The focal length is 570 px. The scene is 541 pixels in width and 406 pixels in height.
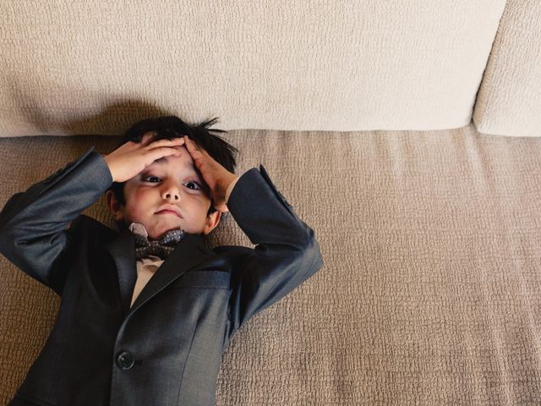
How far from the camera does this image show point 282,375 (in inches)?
42.9

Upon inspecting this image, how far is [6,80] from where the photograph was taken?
1.23 metres

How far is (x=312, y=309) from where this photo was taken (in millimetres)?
1163

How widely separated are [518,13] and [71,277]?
3.58 feet

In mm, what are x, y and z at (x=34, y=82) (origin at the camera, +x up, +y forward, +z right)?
(262, 1233, -514)

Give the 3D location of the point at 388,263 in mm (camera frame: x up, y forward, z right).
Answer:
(-131, 1226, 255)

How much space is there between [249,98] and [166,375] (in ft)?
2.11

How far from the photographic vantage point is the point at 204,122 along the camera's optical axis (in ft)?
4.33

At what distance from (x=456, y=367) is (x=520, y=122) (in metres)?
0.63

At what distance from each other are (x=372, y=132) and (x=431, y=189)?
210mm

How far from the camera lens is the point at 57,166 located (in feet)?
4.38

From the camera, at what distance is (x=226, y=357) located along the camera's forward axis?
111 centimetres

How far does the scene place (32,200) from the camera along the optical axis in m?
0.98

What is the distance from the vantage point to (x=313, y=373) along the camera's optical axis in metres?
1.10

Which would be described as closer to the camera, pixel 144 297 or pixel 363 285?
pixel 144 297

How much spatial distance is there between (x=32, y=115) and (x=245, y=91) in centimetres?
49

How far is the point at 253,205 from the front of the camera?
3.44 ft

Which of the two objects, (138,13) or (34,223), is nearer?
(34,223)

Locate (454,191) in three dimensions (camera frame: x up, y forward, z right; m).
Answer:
(0.03, 1.34, 0.43)

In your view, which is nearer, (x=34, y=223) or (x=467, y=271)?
(x=34, y=223)

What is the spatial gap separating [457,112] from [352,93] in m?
0.29
